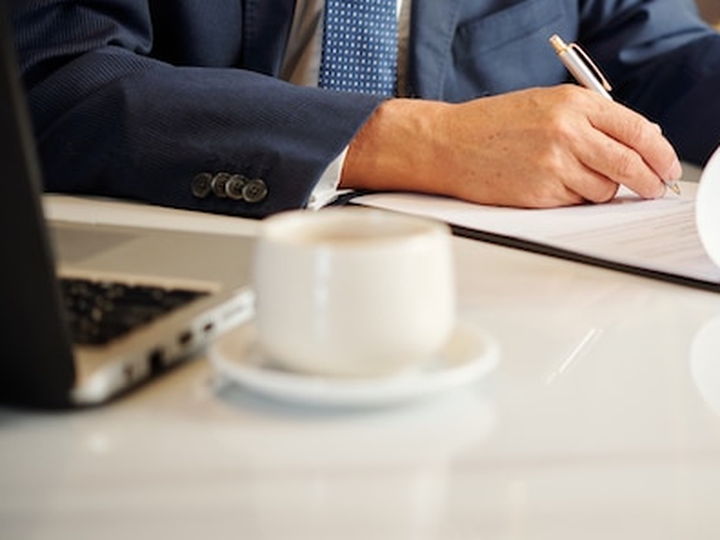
The real-world distance between the white saucer located at (355, 391) and the laptop keyboard located at (117, 308) is approximately 12.5 cm.
Based on the photo, the length of the white saucer located at (355, 391) is estimated at 11.8 cm.
Side to side, the width of the white coffee cup located at (353, 291) is about 8.2 cm.
